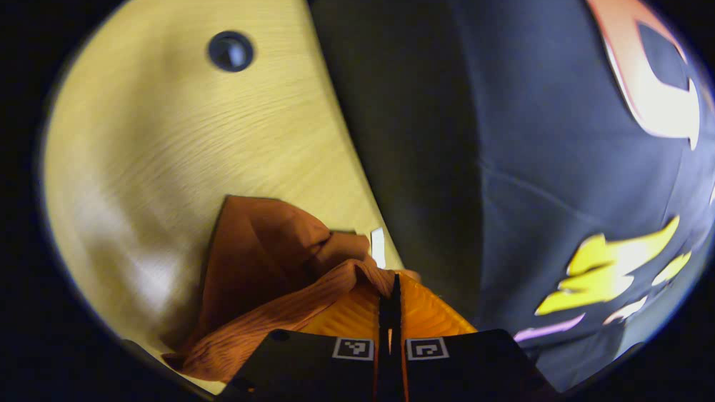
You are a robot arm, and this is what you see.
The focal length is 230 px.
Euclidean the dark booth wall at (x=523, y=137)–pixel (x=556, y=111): 4.8 centimeters.
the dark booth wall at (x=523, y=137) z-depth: 17.2 centimeters.
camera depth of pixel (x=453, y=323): 8.3 centimeters.
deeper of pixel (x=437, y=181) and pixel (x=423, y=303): Pixel (x=437, y=181).
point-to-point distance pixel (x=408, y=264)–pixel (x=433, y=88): 42.9 centimeters.
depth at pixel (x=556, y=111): 13.5 centimeters.
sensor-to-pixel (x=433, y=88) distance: 18.9 centimeters.
